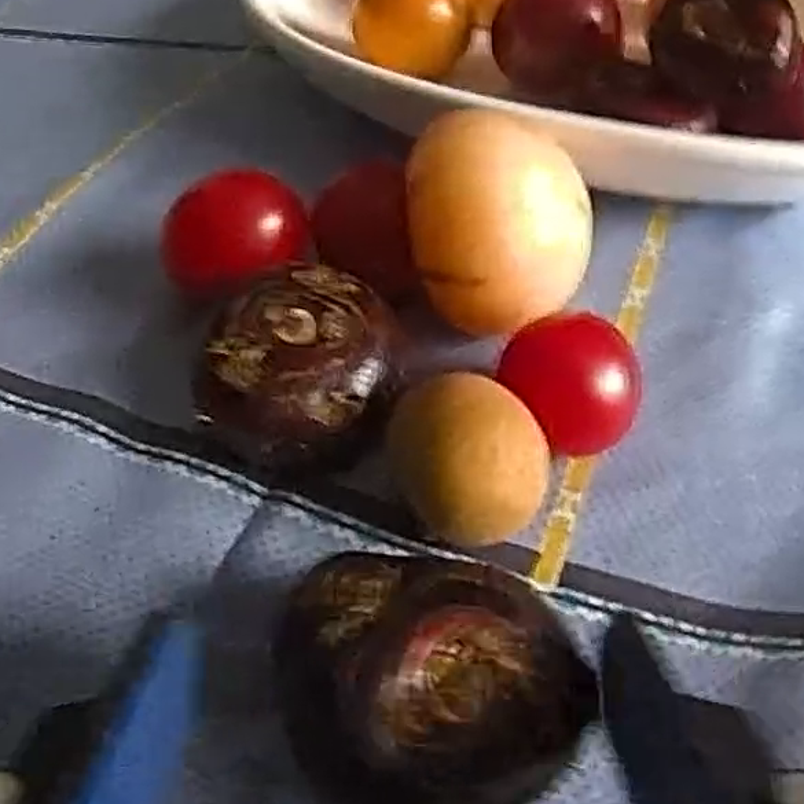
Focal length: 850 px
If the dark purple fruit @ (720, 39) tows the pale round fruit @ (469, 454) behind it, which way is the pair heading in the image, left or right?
right
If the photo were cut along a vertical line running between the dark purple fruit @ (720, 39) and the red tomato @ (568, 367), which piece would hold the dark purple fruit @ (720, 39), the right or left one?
right
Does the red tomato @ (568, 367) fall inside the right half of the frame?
yes
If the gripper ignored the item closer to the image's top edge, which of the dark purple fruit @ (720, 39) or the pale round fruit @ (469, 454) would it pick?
the pale round fruit
